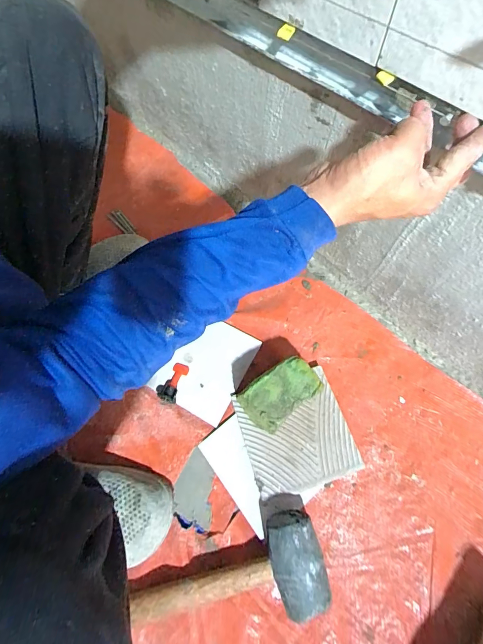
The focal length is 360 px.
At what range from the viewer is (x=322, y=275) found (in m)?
0.65

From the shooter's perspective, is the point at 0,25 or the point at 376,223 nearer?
the point at 0,25

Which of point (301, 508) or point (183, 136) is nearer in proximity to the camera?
point (301, 508)

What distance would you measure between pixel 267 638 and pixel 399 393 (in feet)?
1.15

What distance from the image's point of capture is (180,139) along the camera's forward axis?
73.6 centimetres

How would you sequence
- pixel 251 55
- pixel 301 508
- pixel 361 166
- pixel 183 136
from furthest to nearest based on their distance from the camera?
pixel 183 136 > pixel 301 508 > pixel 251 55 > pixel 361 166

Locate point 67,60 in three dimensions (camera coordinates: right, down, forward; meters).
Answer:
(-0.170, -0.255, 0.315)

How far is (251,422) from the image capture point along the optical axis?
1.801ft

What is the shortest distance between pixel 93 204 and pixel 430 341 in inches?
21.38

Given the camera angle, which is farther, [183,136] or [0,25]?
[183,136]

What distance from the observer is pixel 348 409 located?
0.57m

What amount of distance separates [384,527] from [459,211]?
416mm

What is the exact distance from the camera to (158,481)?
523 mm

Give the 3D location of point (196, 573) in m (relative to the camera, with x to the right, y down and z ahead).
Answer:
(-0.056, 0.302, 0.488)

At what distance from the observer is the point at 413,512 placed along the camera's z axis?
0.52 metres

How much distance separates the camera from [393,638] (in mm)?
482

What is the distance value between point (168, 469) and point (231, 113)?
552mm

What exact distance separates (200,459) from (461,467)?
368 mm

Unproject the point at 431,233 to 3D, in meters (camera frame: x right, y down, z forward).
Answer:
(0.225, -0.109, 0.419)

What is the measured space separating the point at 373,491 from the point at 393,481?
0.03m

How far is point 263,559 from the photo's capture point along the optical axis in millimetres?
484

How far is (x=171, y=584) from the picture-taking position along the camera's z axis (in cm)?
49.2

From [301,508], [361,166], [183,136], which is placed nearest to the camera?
[361,166]
